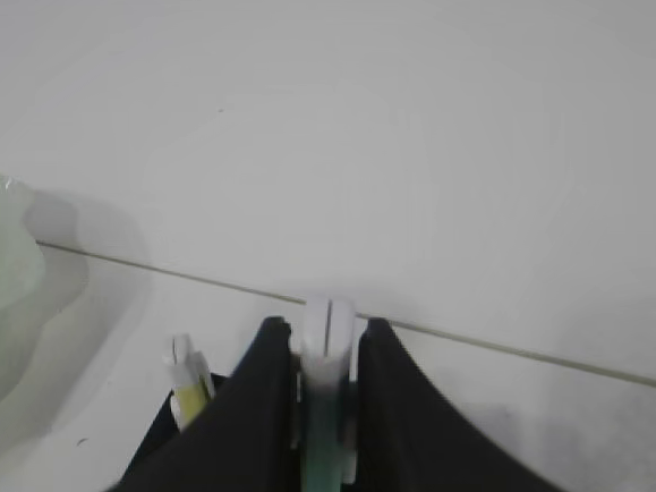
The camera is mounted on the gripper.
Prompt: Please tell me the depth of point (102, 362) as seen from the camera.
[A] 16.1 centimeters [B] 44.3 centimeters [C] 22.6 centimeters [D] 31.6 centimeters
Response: [D]

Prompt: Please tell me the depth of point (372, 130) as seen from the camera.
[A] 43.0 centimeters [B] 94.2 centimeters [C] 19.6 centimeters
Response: [A]

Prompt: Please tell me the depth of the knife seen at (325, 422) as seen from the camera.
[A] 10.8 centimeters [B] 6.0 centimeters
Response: [A]

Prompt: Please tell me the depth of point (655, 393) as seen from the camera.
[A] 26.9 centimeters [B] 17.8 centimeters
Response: [A]

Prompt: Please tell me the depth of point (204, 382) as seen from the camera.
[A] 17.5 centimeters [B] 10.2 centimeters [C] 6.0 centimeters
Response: [A]

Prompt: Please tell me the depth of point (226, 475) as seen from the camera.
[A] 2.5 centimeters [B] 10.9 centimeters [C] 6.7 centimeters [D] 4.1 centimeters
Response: [C]

